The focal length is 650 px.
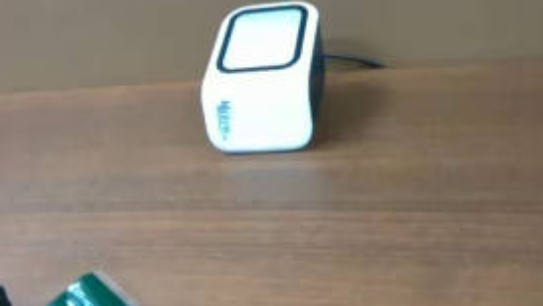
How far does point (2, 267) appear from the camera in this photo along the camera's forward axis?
472mm

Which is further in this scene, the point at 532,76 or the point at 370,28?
the point at 370,28

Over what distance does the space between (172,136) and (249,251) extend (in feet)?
0.657

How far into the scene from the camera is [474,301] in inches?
13.83

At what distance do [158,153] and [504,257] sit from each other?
1.022 ft

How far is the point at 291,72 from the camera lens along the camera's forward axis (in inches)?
20.25

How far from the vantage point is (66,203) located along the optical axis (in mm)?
531

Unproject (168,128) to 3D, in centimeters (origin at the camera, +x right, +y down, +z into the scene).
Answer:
(-9.5, -2.4, 61.2)

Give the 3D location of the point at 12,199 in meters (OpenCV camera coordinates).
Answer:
(-0.210, 0.037, 0.552)

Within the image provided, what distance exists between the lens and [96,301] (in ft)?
1.300

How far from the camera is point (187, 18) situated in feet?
2.184

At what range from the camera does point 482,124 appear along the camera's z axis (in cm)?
50.9

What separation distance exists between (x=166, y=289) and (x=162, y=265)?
2.6cm

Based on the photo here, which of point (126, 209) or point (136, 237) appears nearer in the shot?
point (136, 237)

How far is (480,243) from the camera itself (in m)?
0.389

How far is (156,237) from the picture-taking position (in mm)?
465

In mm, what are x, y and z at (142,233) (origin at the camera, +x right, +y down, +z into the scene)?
(-90, 56, 474)

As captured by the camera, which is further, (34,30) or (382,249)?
(34,30)

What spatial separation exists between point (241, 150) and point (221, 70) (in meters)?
0.068

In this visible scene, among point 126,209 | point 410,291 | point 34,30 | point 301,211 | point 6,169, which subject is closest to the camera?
point 410,291

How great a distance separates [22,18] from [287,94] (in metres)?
0.367

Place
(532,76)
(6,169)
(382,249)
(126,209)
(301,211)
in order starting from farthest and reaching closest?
1. (6,169)
2. (532,76)
3. (126,209)
4. (301,211)
5. (382,249)

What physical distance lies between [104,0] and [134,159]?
0.668 ft
